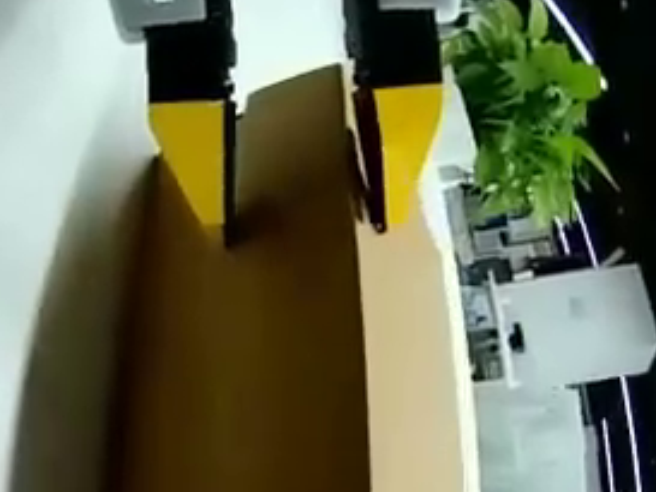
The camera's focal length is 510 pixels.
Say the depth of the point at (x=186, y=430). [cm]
It's roughly 12.2 cm from the lens.
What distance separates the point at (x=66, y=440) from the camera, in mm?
About 132 mm.
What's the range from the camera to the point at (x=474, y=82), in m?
Estimated at 0.663 m.
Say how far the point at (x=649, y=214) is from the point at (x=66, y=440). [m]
Straight line: 5.275 m.
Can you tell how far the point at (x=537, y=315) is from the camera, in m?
It's roughly 4.808 m from the lens.
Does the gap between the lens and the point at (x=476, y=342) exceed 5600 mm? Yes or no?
no
